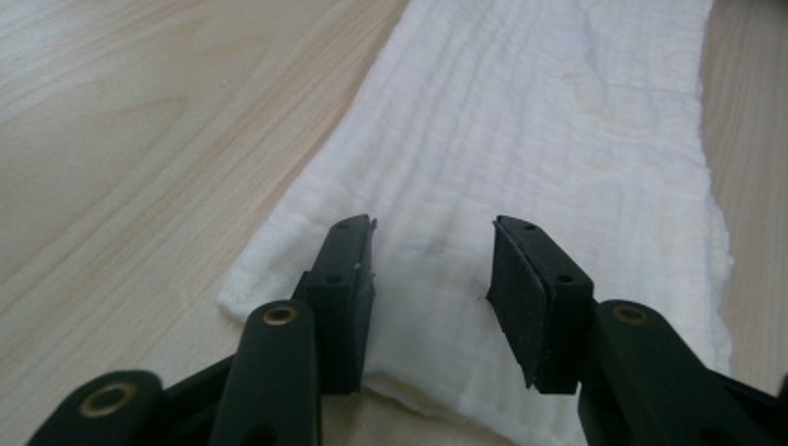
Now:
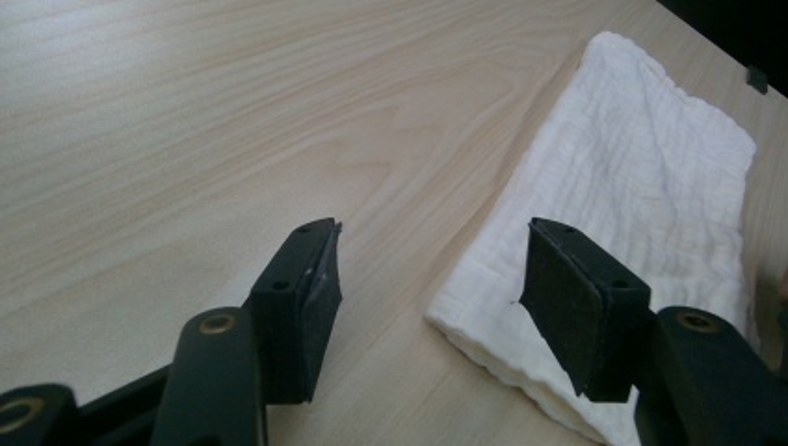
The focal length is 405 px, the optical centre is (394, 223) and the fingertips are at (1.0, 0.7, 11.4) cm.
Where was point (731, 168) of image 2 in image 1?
[685, 18]
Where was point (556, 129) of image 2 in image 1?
[427, 8]
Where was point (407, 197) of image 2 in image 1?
[212, 138]
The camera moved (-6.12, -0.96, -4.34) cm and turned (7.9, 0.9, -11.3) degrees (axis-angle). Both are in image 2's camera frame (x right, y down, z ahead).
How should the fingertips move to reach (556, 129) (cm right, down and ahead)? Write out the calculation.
In image 1: (427, 8)
Lens distortion: small
With the camera's turn undone = (427, 8) rotated by (-7.9, -0.9, 11.3) degrees = (453, 84)
Shift in x = 453 - 556 = -103 px
Pixels from centre = 453 - 394 = 59 px
Depth = (focal length * move right - pixels from centre * move ahead) / shift = (405 * (-6.12) - 59 * (-4.34)) / (-103) = (-2478.6 - (-256.06)) / (-103) = -2222.54 / (-103) = 21.6 cm
Right of the camera = (x - centre x) * depth / focal length = (556 - 394) * 21.6 / 405 = 8.6 cm
Down from the camera = (y - centre y) * depth / focal length = (129 - 223) * 21.6 / 405 = -5.0 cm
Offset = (right, down, depth) - fingertips = (8.6, -5.0, 21.6) - (1.0, 0.7, 11.4) = (7.6, -5.7, 10.2) cm
Between the fingers? no
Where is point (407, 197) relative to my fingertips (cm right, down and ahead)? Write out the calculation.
In image 1: (212, 138)
Lens distortion: small
With the camera's turn undone = (212, 138) rotated by (-7.9, -0.9, 11.3) degrees = (223, 161)
Shift in x = 223 - 407 = -184 px
Pixels from centre = 223 - 394 = -171 px
Depth = (focal length * move right - pixels from centre * move ahead) / shift = (405 * (-6.12) - (-171) * (-4.34)) / (-184) = (-2478.6 - 742.14) / (-184) = -3220.74 / (-184) = 17.5 cm
Right of the camera = (x - centre x) * depth / focal length = (407 - 394) * 17.5 / 405 = 0.6 cm
Down from the camera = (y - centre y) * depth / focal length = (197 - 223) * 17.5 / 405 = -1.1 cm
Offset = (right, down, depth) - fingertips = (0.6, -1.1, 17.5) - (1.0, 0.7, 11.4) = (-0.4, -1.8, 6.1) cm
Between the fingers? no
